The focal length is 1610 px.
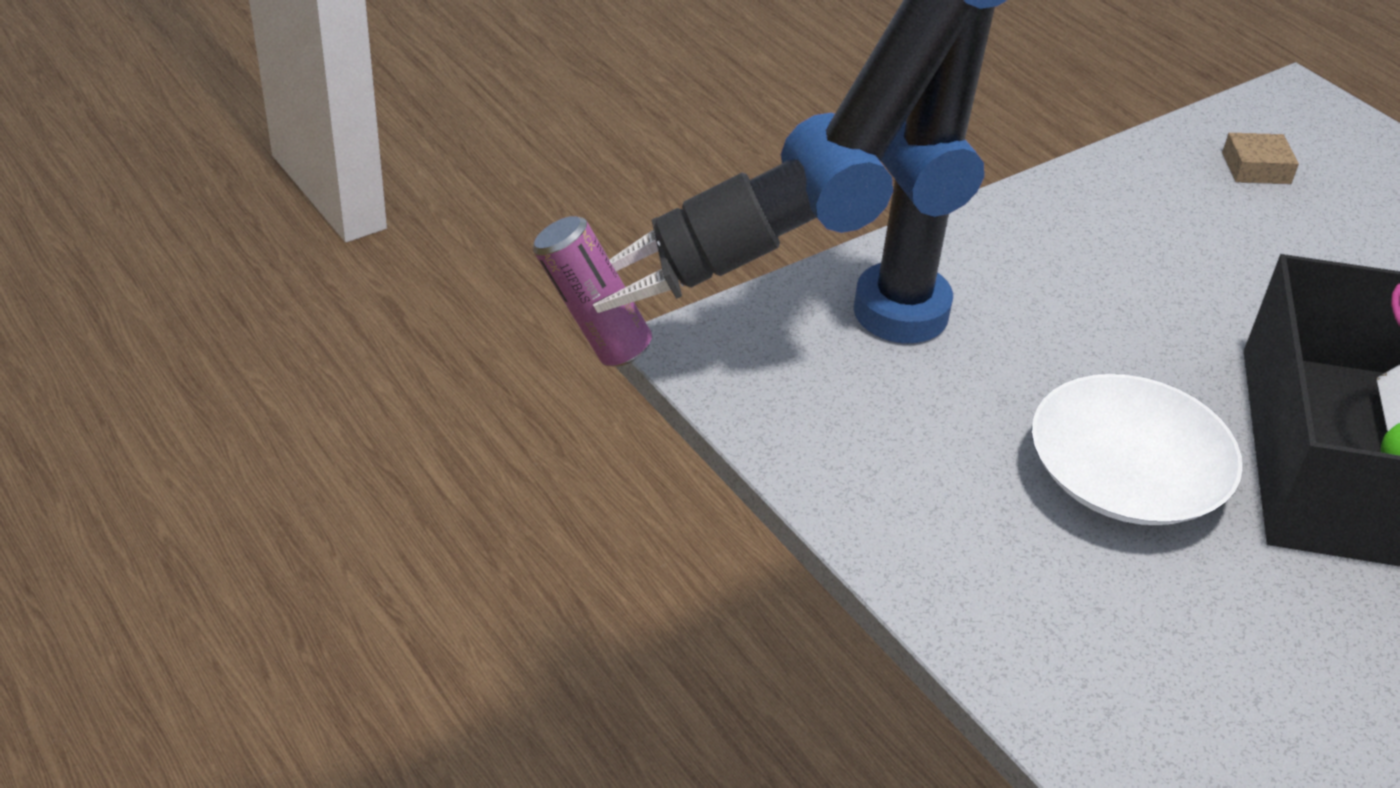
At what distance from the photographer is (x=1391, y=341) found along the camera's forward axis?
5.008 feet

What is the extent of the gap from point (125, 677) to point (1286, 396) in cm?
170.6

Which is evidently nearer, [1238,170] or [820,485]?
[820,485]

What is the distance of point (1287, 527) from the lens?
1362 millimetres

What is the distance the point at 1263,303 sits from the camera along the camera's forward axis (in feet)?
4.99

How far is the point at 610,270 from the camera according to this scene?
139.7 centimetres

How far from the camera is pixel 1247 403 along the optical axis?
1513 millimetres

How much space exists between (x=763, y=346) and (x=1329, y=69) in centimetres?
281.0

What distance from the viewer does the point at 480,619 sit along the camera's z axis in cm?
246.7

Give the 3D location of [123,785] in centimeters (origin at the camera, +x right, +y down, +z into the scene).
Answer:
(-79.6, 54.1, 221.8)

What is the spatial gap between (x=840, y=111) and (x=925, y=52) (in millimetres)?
87

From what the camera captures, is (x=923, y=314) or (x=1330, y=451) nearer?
(x=1330, y=451)

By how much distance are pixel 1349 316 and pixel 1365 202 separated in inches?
12.31

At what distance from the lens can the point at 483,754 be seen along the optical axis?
2288mm

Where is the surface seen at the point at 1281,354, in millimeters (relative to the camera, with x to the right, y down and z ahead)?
(517, -35, 1429)

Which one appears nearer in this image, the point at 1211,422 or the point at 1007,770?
the point at 1007,770

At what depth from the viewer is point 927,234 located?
148.0cm
